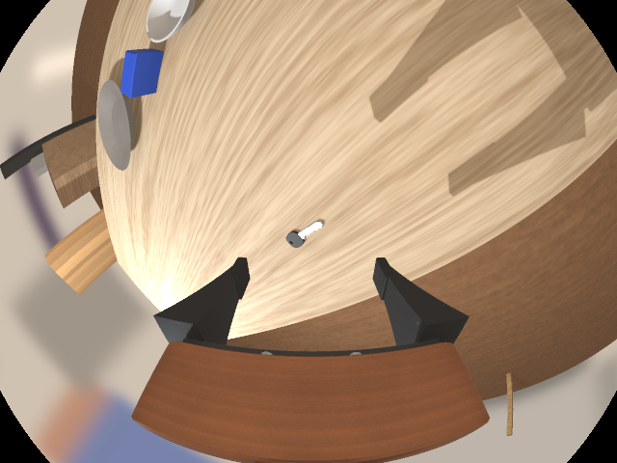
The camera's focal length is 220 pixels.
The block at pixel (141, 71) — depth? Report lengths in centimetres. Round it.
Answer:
approximately 14 centimetres
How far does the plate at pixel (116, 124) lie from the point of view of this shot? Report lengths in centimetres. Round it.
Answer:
approximately 24 centimetres
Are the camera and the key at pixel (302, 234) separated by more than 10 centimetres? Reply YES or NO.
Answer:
YES
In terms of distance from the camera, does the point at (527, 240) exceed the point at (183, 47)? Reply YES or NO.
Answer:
YES
